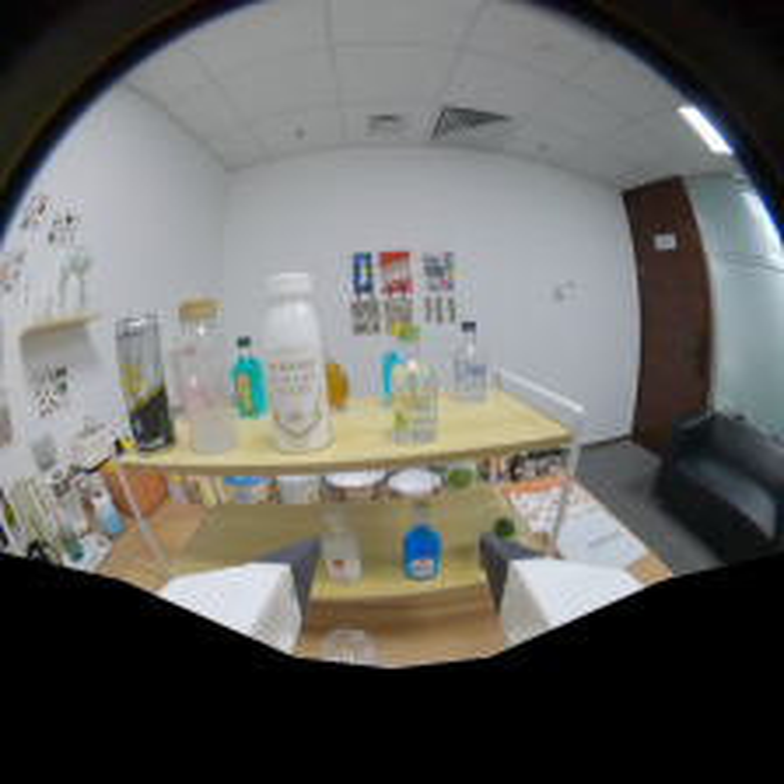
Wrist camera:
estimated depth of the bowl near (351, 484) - 27.6 in
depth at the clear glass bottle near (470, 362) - 13.6 in
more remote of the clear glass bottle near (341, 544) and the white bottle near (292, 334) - the clear glass bottle
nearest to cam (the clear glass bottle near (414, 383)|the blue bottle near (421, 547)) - the clear glass bottle
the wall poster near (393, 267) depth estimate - 75.7 in
